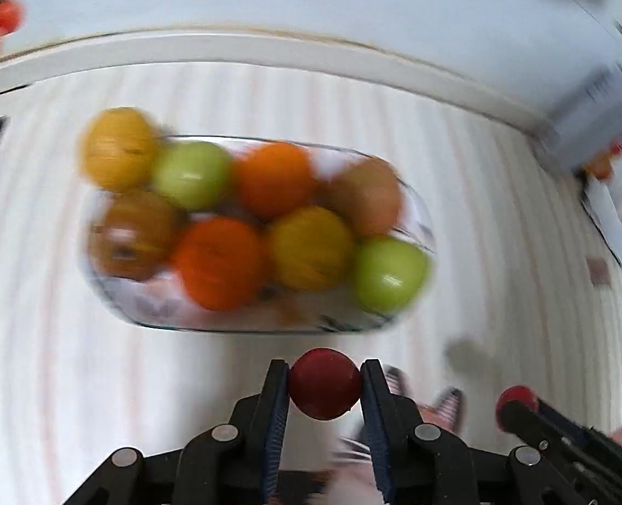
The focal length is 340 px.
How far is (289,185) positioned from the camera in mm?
231

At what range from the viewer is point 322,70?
35.9 centimetres

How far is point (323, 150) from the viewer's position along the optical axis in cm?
28.5

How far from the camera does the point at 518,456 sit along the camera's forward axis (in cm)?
5.7

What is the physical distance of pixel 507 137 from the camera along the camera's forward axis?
41.5cm

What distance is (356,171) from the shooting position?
9.22 inches

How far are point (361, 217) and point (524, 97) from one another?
378 mm

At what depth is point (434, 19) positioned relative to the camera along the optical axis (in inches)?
11.42

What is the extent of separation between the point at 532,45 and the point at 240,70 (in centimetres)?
36.0

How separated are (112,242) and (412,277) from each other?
19.6cm

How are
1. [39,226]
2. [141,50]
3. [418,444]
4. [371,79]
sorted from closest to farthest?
1. [418,444]
2. [39,226]
3. [141,50]
4. [371,79]

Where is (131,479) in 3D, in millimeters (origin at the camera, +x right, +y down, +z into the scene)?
(-40, 48, 52)

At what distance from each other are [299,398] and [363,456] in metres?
0.16

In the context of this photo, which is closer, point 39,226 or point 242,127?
point 39,226

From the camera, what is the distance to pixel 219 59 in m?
0.33

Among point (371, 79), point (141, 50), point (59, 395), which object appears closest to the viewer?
point (59, 395)

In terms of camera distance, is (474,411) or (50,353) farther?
(474,411)

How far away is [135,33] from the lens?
27.8cm

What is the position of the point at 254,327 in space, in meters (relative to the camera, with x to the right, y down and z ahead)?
(-0.039, 0.052, 0.228)

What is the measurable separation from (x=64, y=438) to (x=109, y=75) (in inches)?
14.60

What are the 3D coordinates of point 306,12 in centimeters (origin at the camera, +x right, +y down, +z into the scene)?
(-0.7, -25.8, 29.2)

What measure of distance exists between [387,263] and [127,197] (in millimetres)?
176

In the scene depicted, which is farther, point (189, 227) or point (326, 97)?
point (326, 97)
